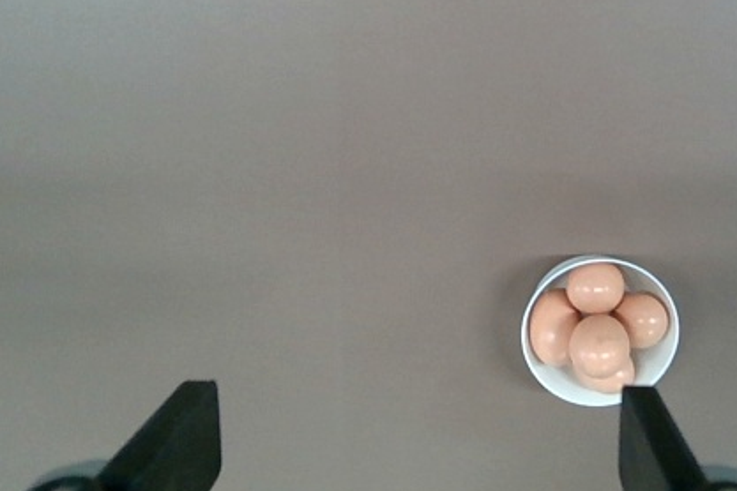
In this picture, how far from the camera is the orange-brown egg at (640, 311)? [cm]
About 50.7 centimetres.

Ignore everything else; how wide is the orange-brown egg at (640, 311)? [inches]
Just about 1.3 inches.

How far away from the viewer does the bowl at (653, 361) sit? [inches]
Its depth is about 20.3 inches.

